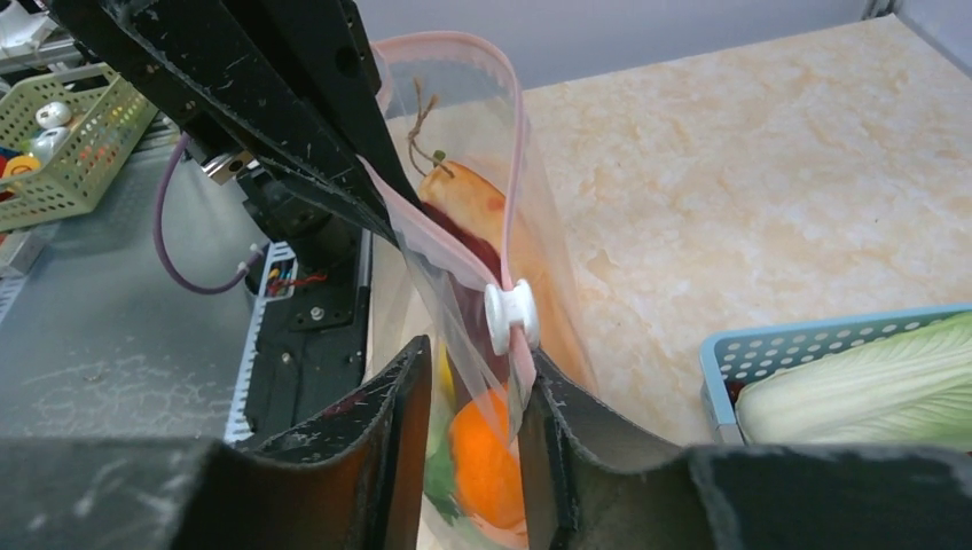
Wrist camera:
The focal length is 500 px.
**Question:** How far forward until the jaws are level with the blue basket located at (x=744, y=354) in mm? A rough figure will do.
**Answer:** 109 millimetres

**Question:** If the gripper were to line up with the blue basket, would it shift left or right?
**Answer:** right

